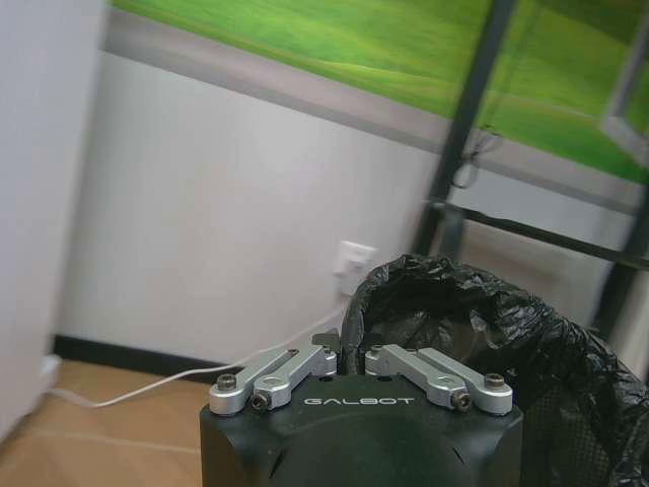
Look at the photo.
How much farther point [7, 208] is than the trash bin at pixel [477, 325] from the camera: 0.191m.
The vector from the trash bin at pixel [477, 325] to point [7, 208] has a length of 0.534m.
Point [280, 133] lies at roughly 0.884m from the camera.
